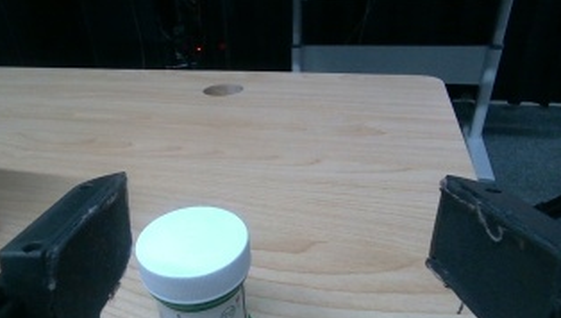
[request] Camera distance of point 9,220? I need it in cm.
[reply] Estimated at 23.2 centimeters.
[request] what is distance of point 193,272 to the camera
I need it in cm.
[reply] Its depth is about 11.9 centimeters.
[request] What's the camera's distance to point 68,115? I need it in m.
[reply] Its depth is about 0.408 meters.
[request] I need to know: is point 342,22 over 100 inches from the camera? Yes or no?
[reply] No
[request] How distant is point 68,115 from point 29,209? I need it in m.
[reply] About 0.196 meters apart.
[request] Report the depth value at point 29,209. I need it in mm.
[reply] Estimated at 243 millimeters.
